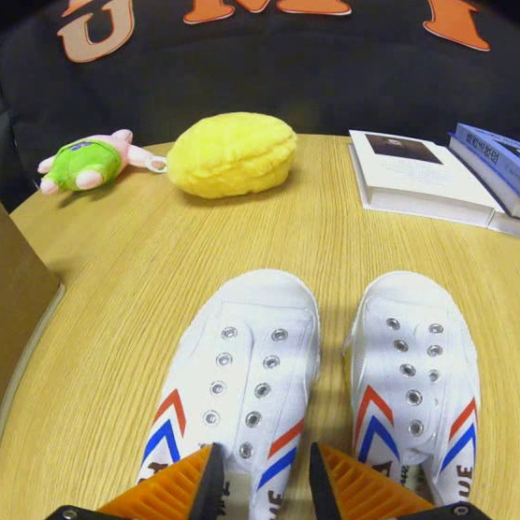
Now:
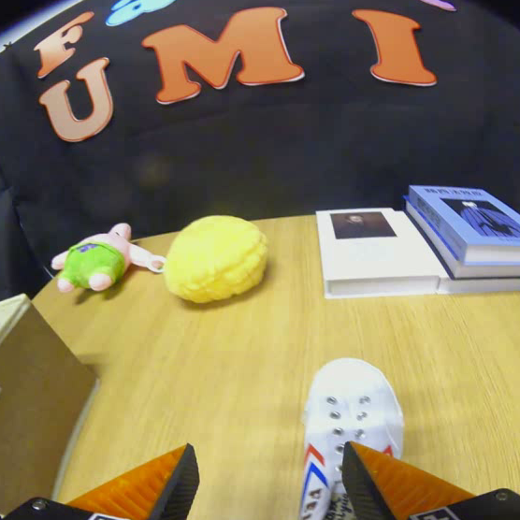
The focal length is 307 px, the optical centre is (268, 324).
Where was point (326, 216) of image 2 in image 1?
[361, 135]
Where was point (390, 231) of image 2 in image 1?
[435, 159]
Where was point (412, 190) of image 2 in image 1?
[461, 127]
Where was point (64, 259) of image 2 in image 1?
[52, 161]
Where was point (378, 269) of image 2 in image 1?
[428, 188]
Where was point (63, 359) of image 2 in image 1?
[19, 257]
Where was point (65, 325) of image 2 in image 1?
[40, 232]
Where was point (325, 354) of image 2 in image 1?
[367, 268]
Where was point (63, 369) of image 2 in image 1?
[17, 269]
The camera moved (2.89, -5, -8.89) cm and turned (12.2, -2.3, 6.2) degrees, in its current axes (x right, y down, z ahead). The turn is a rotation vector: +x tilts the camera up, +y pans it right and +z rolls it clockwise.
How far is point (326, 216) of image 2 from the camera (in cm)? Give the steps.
In image 1: (361, 135)
Lens distortion: too large to triangulate
Estimated depth ≈ 59.0 cm
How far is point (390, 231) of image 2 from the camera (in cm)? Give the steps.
In image 1: (435, 159)
Lens distortion: too large to triangulate
Estimated depth ≈ 49.4 cm
